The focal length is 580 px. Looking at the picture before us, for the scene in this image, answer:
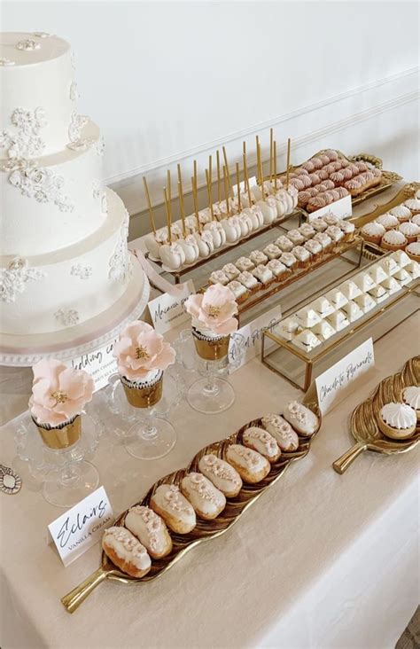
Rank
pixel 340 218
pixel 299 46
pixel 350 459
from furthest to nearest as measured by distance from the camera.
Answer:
1. pixel 299 46
2. pixel 340 218
3. pixel 350 459

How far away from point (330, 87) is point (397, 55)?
0.46m

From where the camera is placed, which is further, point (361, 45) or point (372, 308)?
point (361, 45)

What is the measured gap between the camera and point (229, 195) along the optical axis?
151 cm

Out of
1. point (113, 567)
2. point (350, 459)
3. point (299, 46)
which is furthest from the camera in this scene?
point (299, 46)

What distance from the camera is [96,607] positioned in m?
0.77

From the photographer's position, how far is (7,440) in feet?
3.28

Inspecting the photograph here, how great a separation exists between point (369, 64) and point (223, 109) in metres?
0.82

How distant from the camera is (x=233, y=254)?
1369mm

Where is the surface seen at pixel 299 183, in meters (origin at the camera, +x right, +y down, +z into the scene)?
(0.25, -0.39, 1.59)

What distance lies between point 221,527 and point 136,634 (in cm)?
18

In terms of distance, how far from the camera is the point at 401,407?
971 mm

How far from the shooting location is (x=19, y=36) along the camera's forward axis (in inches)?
36.8

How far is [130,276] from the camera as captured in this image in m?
1.12

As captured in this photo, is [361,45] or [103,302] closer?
[103,302]

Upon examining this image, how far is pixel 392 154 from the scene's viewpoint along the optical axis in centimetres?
257

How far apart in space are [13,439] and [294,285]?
2.22 feet

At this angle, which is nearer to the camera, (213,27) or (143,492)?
(143,492)

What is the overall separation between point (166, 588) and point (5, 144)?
0.67m

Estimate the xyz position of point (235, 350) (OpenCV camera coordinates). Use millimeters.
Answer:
(48, 49, 1095)

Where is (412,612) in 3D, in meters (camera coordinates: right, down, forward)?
(0.42, 0.60, 1.22)

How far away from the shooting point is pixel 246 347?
1.13 m

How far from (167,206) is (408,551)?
835mm
